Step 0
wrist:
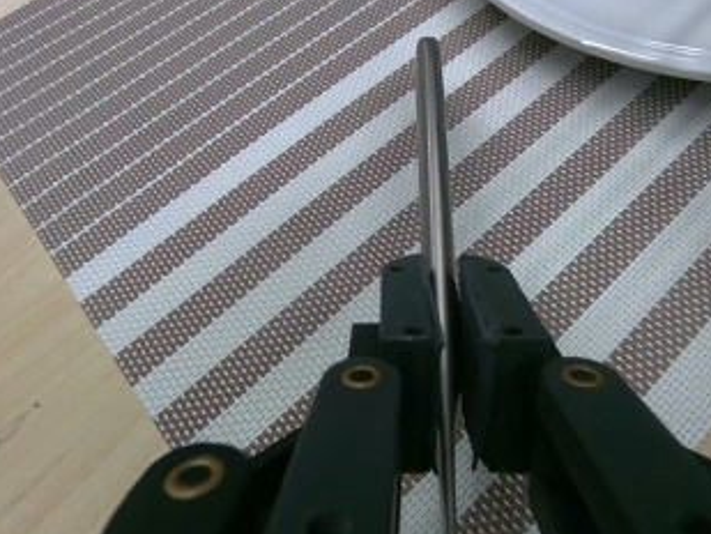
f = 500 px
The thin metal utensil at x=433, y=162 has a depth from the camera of 11.5cm.
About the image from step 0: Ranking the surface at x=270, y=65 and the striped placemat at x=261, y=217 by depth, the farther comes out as the surface at x=270, y=65.
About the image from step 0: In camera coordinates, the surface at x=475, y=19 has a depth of 18.1cm.
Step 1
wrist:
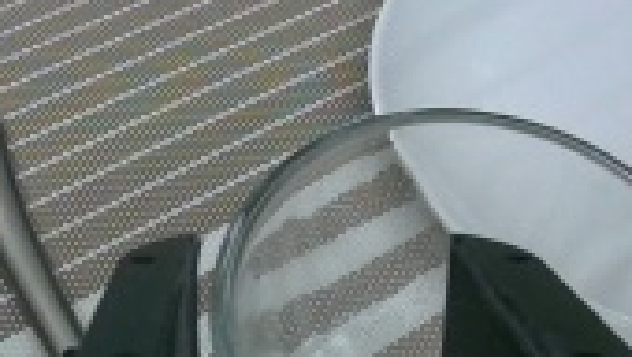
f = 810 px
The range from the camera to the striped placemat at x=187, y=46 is 28.2cm.
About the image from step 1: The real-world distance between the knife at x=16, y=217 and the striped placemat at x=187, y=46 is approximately 8.8cm.
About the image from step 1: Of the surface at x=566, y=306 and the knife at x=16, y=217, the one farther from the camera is the knife at x=16, y=217.
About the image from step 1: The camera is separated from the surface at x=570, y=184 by 11.2cm.
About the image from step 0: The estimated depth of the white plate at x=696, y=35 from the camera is 15.1cm.
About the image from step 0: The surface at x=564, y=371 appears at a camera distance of 6.9cm.
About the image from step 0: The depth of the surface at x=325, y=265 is 14.3cm.
